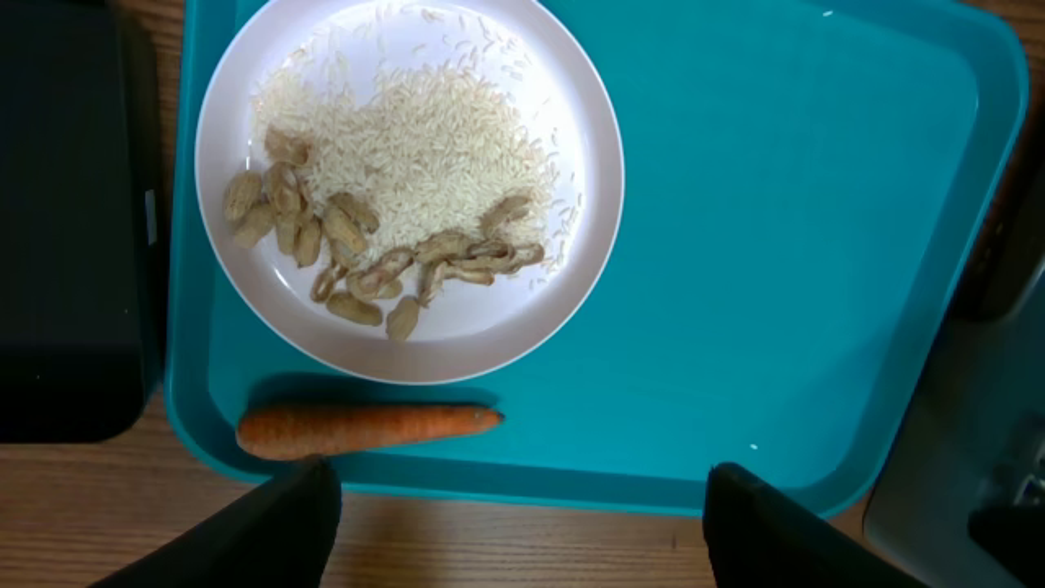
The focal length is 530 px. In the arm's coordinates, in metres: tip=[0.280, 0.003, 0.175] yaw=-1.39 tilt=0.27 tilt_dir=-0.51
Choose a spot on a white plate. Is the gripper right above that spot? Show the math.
White plate: pixel (484, 325)
Spot straight below the gripper: (460, 279)
Offset right in the picture ≈ 0.012 m
Offset up in the picture ≈ -0.027 m
Picture right, in the arm's axes = (cos(yaw), sin(yaw)) = (cos(-1.39), sin(-1.39)) = (0.180, -0.984)
Picture up, in the arm's axes = (-sin(yaw), cos(yaw)) = (0.984, 0.180)
Move = offset right × picture right + offset up × picture up = 0.012 × (0.180, -0.984) + (-0.027) × (0.984, 0.180) = (-0.024, -0.017) m
Goal = tip + move = (0.280, 0.003) + (-0.024, -0.017) = (0.256, -0.014) m
Distance to move = √((-0.024)² + (-0.017)²) = 0.029 m
Lined up (within 0.02 m)? 0.029 ≥ 0.02, so no
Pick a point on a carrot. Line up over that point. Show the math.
Carrot: pixel (284, 432)
Spot straight below the gripper: (460, 279)
Offset right in the picture ≈ -0.085 m
Offset up in the picture ≈ -0.071 m
Picture right, in the arm's axes = (cos(yaw), sin(yaw)) = (cos(-1.39), sin(-1.39)) = (0.180, -0.984)
Picture up, in the arm's axes = (-sin(yaw), cos(yaw)) = (0.984, 0.180)
Move = offset right × picture right + offset up × picture up = -0.085 × (0.180, -0.984) + (-0.071) × (0.984, 0.180) = (-0.085, 0.071) m
Goal = tip + move = (0.280, 0.003) + (-0.085, 0.071) = (0.195, 0.074) m
Distance to move = √((-0.085)² + 0.071²) = 0.111 m
Lined up before the move (within 0.02 m)? 0.111 ≥ 0.02, so no
